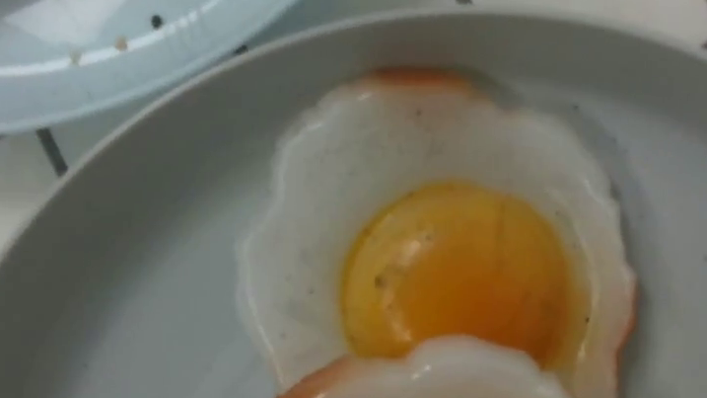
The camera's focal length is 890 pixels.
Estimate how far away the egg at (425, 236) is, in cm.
15.7
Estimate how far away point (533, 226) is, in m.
0.155
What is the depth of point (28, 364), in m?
0.161
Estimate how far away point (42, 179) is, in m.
0.169
